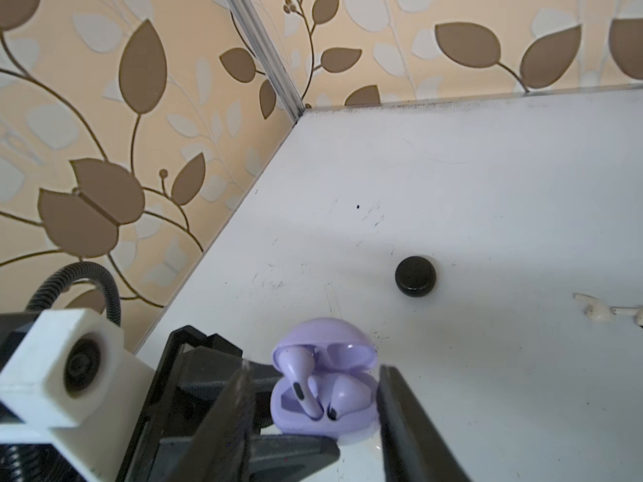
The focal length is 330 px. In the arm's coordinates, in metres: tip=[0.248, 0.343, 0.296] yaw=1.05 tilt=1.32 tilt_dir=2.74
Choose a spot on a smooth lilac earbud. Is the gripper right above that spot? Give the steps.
Smooth lilac earbud: pixel (295, 359)
Going straight down, the gripper lands: below the image
Offset right in the image ≈ -0.025 m
Offset up in the image ≈ 0.025 m
Image right, in the arm's axes = (cos(yaw), sin(yaw)) = (cos(1.05), sin(1.05)) = (0.498, 0.867)
Image up, in the arm's axes = (-sin(yaw), cos(yaw)) = (-0.867, 0.498)
Move = offset right × image right + offset up × image up = -0.025 × (0.498, 0.867) + 0.025 × (-0.867, 0.498) = (-0.034, -0.009) m
New position = tip + move = (0.248, 0.343) + (-0.034, -0.009) = (0.214, 0.334) m
Length of the move = √((-0.034)² + (-0.009)²) = 0.035 m
Lined up (within 0.02 m)? 0.035 ≥ 0.02, so no
